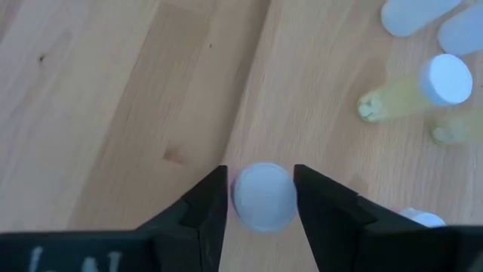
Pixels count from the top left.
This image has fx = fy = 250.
> Determine which of the white cap @ <264, 190> and the yellowish bottle @ <456, 128> is closer to the gripper's fingertips and name it.
The white cap
> To get the white-capped bottle @ <406, 14> over to the white cap @ <264, 190>, would it have to go right or left in the image?
Left
> Quick check: if the gripper pushes 7.4 centimeters straight ahead, do the fingertips stop short of the white-capped bottle @ <406, 14>? Answer yes or no.
Yes
> For moving the yellowish bottle @ <456, 128> to the white-capped bottle @ <406, 14>, state the direction in the image: up or down.
Up
